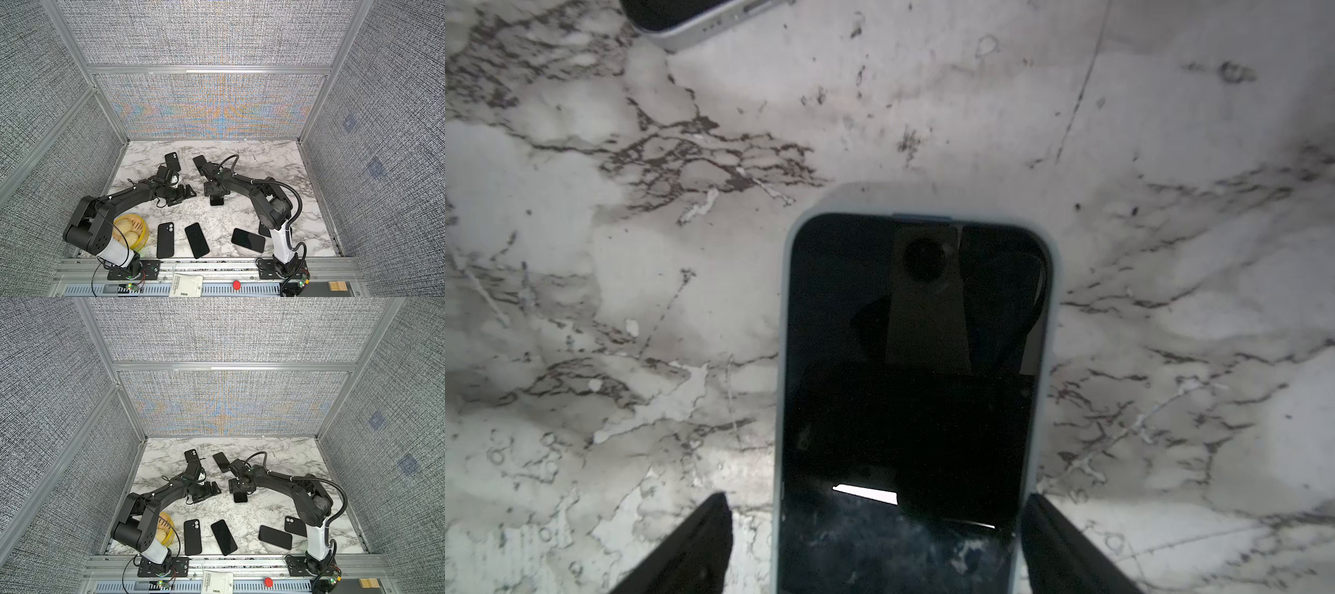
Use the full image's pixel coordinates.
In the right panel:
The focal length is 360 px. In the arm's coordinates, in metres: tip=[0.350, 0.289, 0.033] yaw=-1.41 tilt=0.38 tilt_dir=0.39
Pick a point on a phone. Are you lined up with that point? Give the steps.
Phone: pixel (914, 363)
Where the gripper would land: (877, 494)
Offset right in the image ~ 0.010 m
Offset up in the image ~ 0.036 m
Image right, in the arm's axes = (cos(yaw), sin(yaw)) = (cos(-1.41), sin(-1.41)) = (0.160, -0.987)
Image up, in the arm's axes = (-sin(yaw), cos(yaw)) = (0.987, 0.160)
Move = offset right * image right + offset up * image up = 0.010 * (0.160, -0.987) + 0.036 * (0.987, 0.160) = (0.037, -0.004) m
New position = tip + move = (0.350, 0.289) + (0.037, -0.004) = (0.387, 0.285) m
Length of the move = sqrt(0.037**2 + (-0.004)**2) = 0.037 m
Lined up (within 0.02 m)? 0.037 >= 0.02, so no
